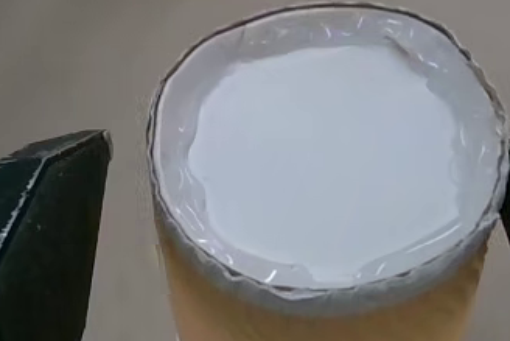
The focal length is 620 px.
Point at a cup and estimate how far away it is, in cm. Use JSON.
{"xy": [330, 142], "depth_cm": 8.7}
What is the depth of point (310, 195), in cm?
8.2
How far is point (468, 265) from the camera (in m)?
0.078
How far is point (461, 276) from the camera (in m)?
0.078
